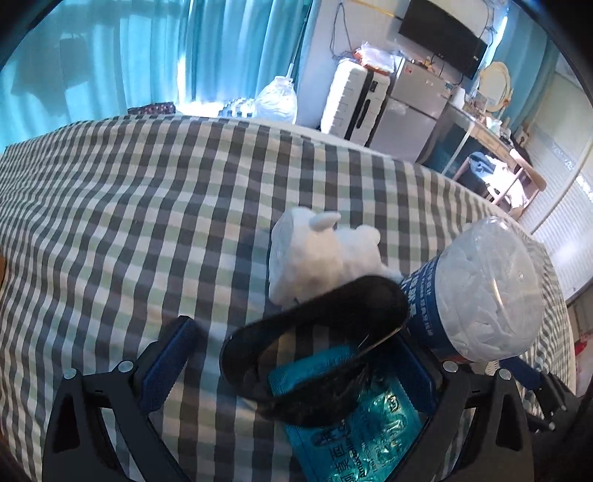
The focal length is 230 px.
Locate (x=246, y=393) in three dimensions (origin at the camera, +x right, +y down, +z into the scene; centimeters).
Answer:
(-1.8, 6.0, 8.4)

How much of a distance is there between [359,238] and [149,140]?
0.172 metres

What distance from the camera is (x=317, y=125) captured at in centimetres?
156.6

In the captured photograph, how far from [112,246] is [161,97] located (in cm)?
168.8

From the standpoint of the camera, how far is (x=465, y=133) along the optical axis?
1.044 meters

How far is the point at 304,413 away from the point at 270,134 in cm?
18.0

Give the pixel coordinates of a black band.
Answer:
(315, 334)

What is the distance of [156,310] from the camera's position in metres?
0.100

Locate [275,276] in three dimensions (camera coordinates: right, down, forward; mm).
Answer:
(-6, 10, 104)

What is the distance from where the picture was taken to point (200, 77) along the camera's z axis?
127.5cm

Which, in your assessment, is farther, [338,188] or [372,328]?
[338,188]

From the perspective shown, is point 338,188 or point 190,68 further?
point 190,68

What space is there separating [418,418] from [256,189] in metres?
0.165

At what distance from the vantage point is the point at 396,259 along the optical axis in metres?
0.142

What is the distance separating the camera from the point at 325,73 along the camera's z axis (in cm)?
122.4

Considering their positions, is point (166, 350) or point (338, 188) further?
point (338, 188)

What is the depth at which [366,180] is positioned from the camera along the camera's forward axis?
0.513 feet

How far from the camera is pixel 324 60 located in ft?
3.752
